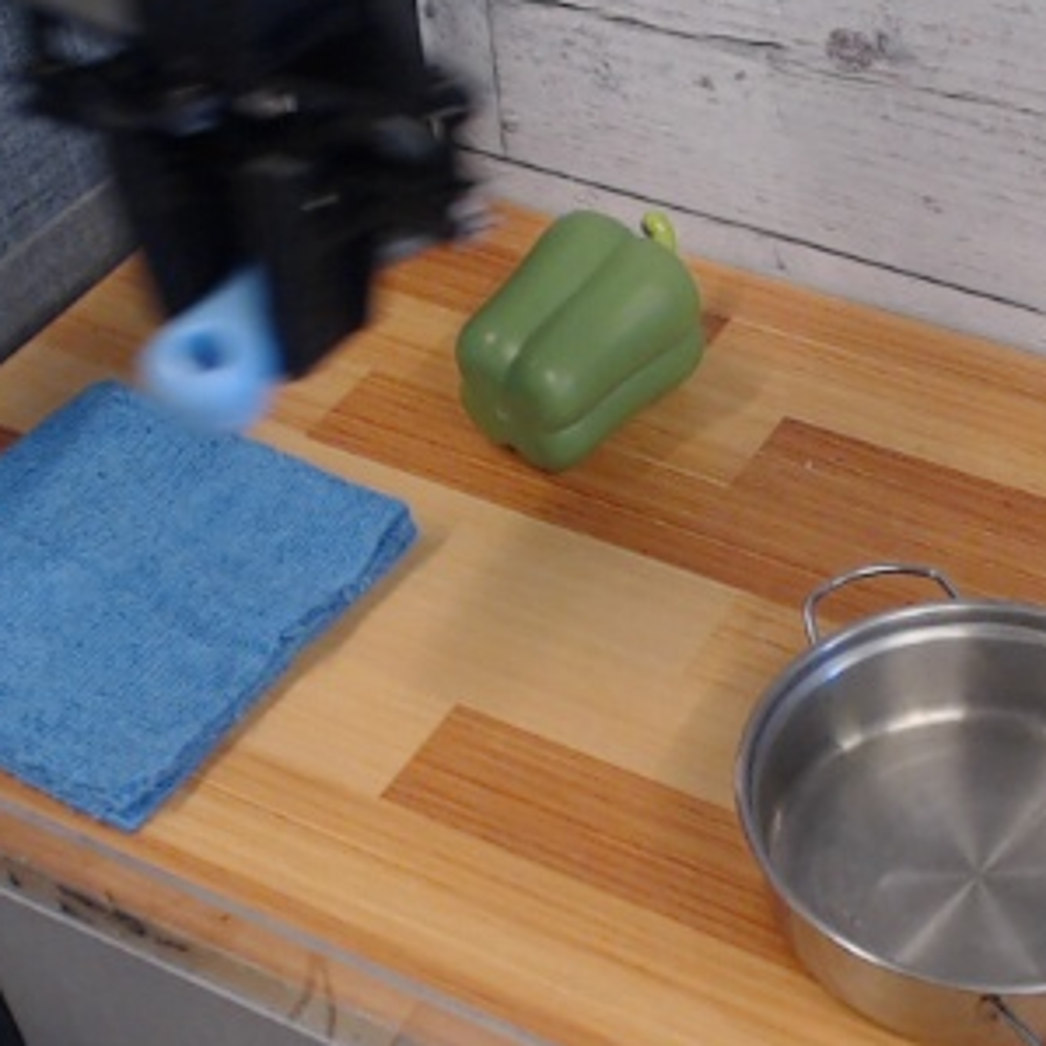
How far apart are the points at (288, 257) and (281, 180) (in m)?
0.016
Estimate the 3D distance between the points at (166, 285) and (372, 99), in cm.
7.0
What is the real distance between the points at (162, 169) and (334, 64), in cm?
4.4
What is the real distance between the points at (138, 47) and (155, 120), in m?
0.017
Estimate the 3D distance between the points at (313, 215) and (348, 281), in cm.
3.5
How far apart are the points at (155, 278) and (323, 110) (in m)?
0.053
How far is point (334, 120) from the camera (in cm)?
38.7
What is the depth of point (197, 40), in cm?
37.6
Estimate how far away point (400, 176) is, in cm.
38.8
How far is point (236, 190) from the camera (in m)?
0.424
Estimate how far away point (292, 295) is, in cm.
40.1
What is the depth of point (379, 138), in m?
0.397
